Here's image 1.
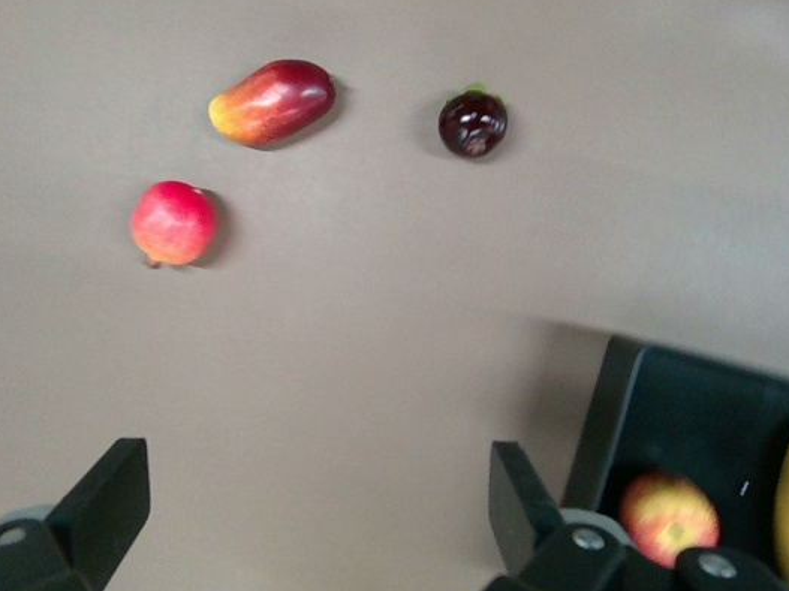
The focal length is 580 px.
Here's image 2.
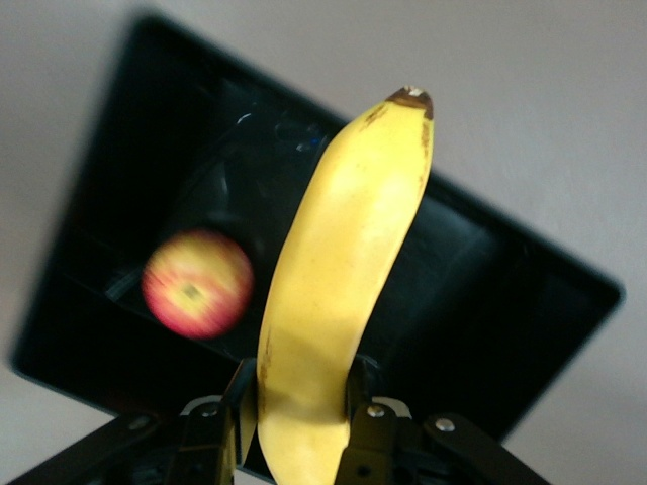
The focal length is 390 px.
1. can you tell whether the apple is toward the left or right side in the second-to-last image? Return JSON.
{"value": "right"}
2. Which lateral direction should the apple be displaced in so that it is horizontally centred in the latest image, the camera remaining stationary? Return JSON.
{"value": "right"}
